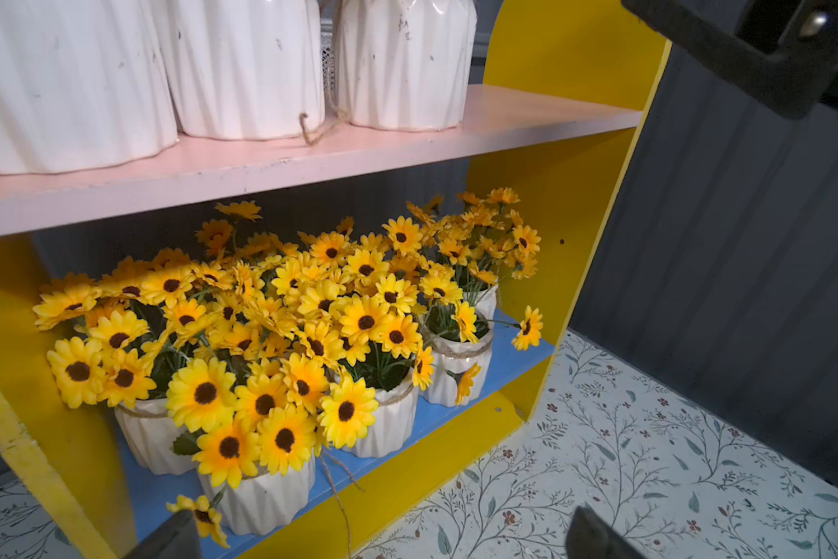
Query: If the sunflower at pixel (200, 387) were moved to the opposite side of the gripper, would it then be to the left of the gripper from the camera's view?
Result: no
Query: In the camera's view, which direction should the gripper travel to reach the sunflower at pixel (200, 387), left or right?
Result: left
